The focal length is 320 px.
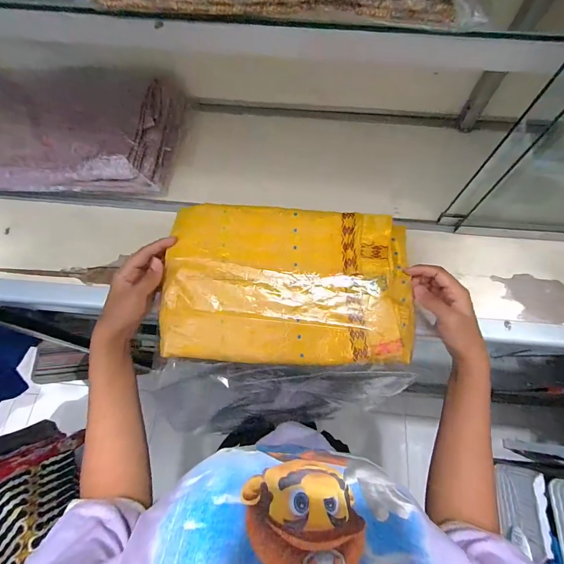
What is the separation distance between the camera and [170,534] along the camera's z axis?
0.801ft

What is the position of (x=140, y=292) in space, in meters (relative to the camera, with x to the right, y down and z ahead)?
(-0.172, 0.013, 0.395)

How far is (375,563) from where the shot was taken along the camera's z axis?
0.757ft

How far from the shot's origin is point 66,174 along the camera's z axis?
18.19 inches

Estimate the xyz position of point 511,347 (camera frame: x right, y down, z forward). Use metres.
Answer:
(0.912, 0.261, 1.260)

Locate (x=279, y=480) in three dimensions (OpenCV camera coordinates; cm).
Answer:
(-0.2, 17.8, 29.2)

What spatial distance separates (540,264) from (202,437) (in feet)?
1.795

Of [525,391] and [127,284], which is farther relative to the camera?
[525,391]

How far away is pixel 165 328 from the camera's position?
0.400 metres

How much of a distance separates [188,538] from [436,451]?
29.8 centimetres

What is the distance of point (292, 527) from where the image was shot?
255mm

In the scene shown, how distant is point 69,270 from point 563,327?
680 millimetres

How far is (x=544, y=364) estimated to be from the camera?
3.746 feet

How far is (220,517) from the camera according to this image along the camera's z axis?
0.258 meters

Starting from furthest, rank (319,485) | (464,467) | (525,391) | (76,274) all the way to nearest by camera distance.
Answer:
(525,391) > (76,274) > (464,467) > (319,485)

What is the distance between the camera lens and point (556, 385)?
1097 millimetres

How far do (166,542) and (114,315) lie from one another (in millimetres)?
236

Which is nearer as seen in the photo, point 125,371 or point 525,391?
point 125,371

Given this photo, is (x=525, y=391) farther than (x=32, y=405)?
No

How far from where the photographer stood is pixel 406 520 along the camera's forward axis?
260 mm

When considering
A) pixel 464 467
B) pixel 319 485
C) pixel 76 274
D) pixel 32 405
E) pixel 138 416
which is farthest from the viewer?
pixel 32 405

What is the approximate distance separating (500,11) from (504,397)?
1.337 m

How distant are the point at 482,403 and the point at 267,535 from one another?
0.274 metres
